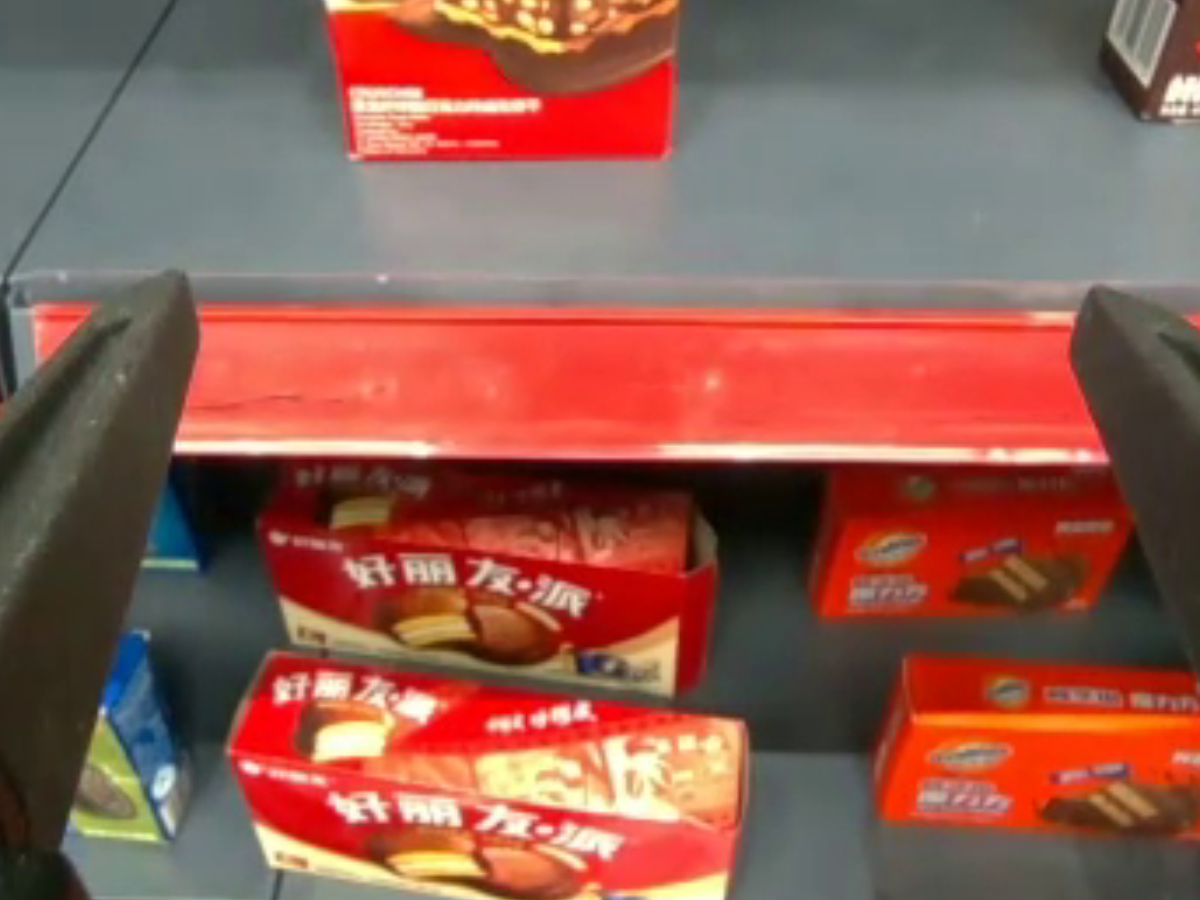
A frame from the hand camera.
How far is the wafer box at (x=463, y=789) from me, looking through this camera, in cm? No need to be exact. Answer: 47 cm
